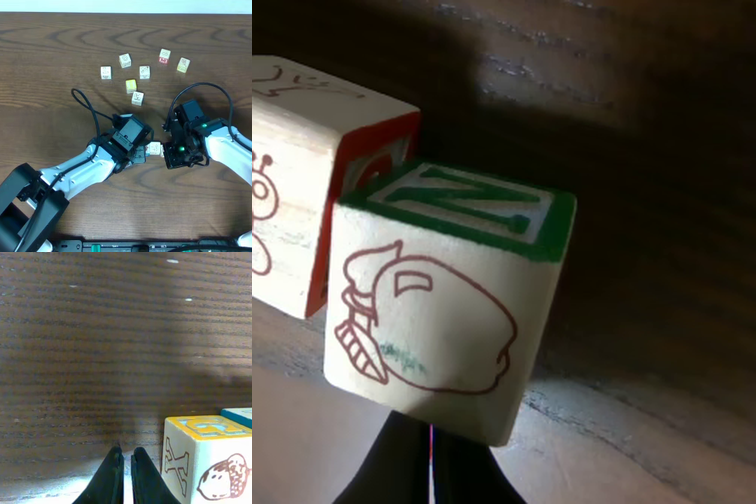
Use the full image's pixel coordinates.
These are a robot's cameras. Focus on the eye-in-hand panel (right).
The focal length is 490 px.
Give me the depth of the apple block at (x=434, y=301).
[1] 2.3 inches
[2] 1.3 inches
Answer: [1] 2.3 inches
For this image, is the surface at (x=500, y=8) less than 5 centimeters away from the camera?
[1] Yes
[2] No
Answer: [2] No
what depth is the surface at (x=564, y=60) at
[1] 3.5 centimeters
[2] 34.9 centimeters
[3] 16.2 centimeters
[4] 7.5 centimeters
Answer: [4] 7.5 centimeters
